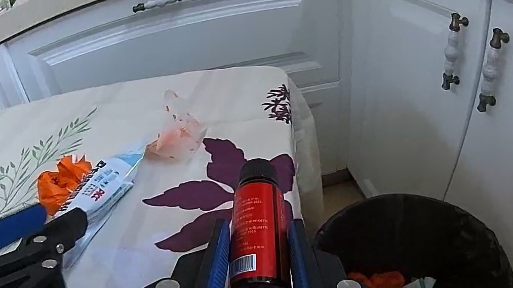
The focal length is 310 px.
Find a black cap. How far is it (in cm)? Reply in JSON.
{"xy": [258, 170], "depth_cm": 14.4}
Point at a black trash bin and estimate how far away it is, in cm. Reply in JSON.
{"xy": [416, 230], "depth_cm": 41.9}
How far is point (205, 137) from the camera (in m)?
0.27
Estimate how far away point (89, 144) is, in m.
0.29
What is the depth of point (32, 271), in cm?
9.1
